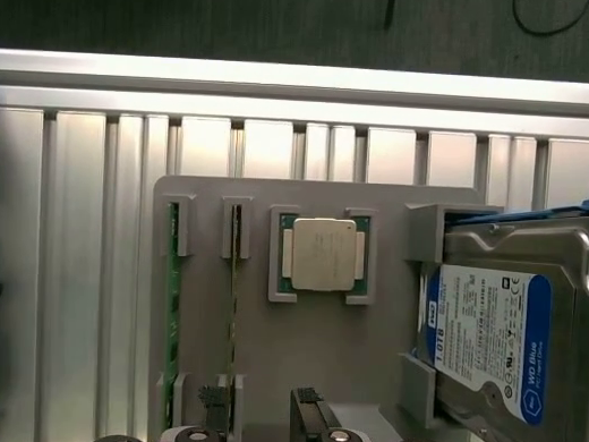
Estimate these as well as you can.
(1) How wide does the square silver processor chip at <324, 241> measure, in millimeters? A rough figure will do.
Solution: For the square silver processor chip at <324, 241>, the width is 38 millimetres.
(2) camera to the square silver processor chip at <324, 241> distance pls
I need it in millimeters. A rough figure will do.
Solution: The distance from the camera to the square silver processor chip at <324, 241> is 267 millimetres.
